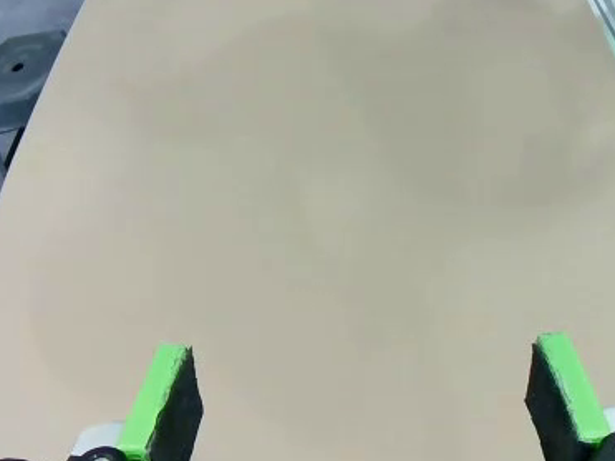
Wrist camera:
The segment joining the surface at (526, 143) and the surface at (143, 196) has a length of 32.7 cm.
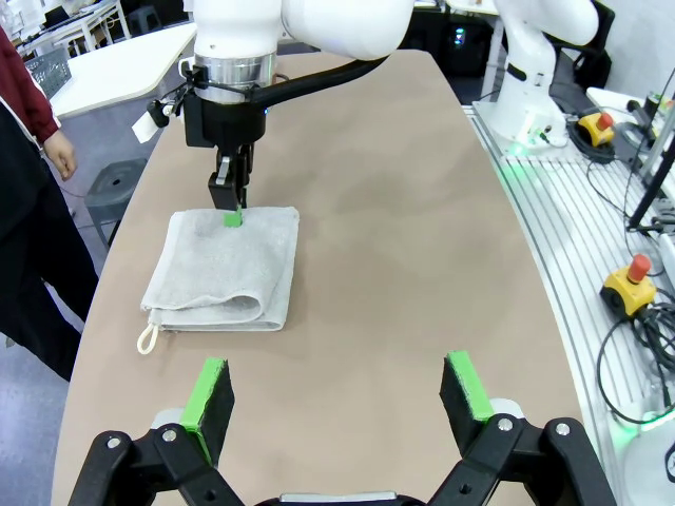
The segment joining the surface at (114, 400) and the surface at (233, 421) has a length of 15.1 cm.
